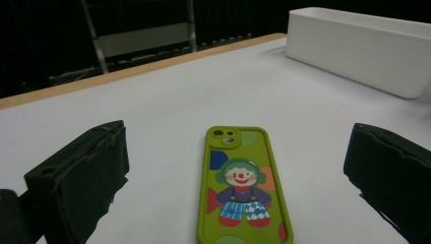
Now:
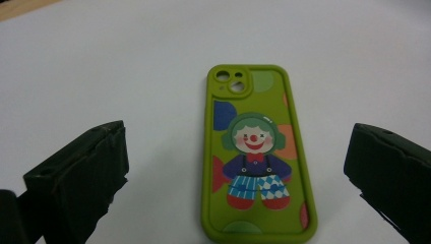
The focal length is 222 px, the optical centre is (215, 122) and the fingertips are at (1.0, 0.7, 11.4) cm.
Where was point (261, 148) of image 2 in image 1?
[247, 183]
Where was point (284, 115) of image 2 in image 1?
[265, 160]
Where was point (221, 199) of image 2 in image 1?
[213, 219]
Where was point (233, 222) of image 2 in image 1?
[223, 236]
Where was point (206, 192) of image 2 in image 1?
[202, 213]
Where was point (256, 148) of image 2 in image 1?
[243, 183]
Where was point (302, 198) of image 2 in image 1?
[280, 219]
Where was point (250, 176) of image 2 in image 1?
[238, 202]
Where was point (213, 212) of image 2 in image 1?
[207, 229]
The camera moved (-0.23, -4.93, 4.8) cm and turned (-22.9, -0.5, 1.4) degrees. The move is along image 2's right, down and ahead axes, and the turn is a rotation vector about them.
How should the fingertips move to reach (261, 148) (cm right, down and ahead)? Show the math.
Same point in image 1: (247, 183)
Lens distortion: small
Corrected for the turn = (247, 183) rotated by (22.9, 0.5, -1.4) degrees = (248, 92)
Shift in y = 92 - 148 = -56 px
Pixels from centre = 92 - 122 = -30 px
Depth = (focal length * move down - pixels from centre * move ahead) / shift = (222 * (-4.93) - (-30) * 4.8) / (-56) = (-1094.46 - (-144)) / (-56) = -950.46 / (-56) = 17.0 cm
Right of the camera = (x - centre x) * depth / focal length = (261 - 215) * 17.0 / 222 = 3.5 cm
Down from the camera = (y - centre y) * depth / focal length = (148 - 122) * 17.0 / 222 = 2.0 cm
From the fingertips = (right, down, depth) - fingertips = (3.5, 2.0, 17.0) - (1.0, 0.7, 11.4) = (2.5, 1.3, 5.6) cm
If I closed now, would that point be between the fingertips? no
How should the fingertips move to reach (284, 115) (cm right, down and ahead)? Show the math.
Same point in image 1: (265, 160)
Lens distortion: small
Corrected for the turn = (265, 160) rotated by (22.9, 0.5, -1.4) degrees = (268, 69)
Shift in y = 69 - 115 = -46 px
Pixels from centre = 69 - 122 = -53 px
Depth = (focal length * move down - pixels from centre * move ahead) / shift = (222 * (-4.93) - (-53) * 4.8) / (-46) = (-1094.46 - (-254.4)) / (-46) = -840.06 / (-46) = 18.3 cm
Right of the camera = (x - centre x) * depth / focal length = (284 - 215) * 18.3 / 222 = 5.7 cm
Down from the camera = (y - centre y) * depth / focal length = (115 - 122) * 18.3 / 222 = -0.6 cm
From the fingertips = (right, down, depth) - fingertips = (5.7, -0.6, 18.3) - (1.0, 0.7, 11.4) = (4.7, -1.3, 6.9) cm
If I closed now, would that point be between the fingertips? no
